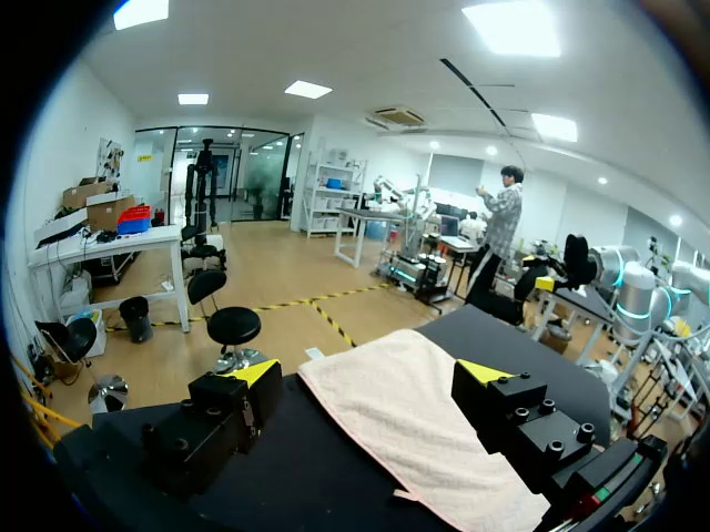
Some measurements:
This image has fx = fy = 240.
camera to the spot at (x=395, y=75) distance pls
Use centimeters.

Estimated at 174.9 cm.

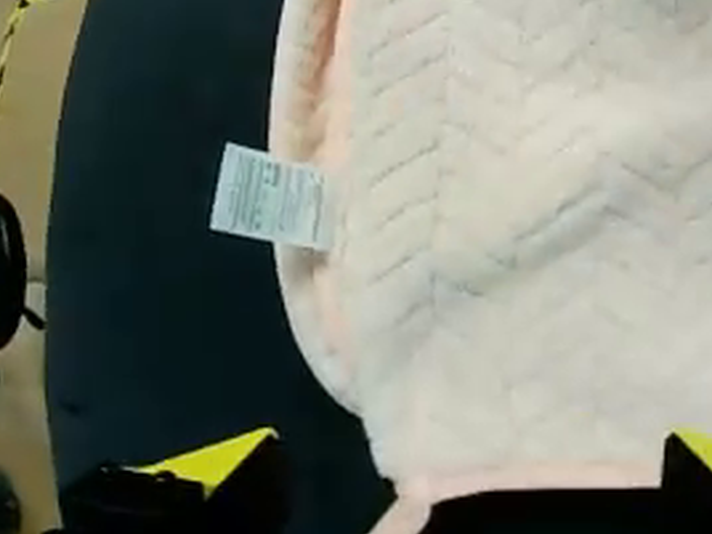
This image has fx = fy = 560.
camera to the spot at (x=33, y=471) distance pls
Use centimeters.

Estimated at 127.5 cm.

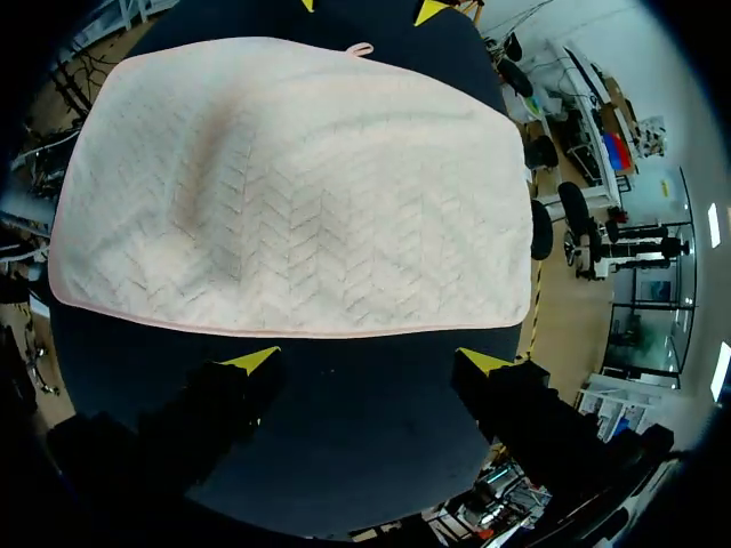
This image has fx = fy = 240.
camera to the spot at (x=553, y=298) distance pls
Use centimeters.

Estimated at 146.4 cm.

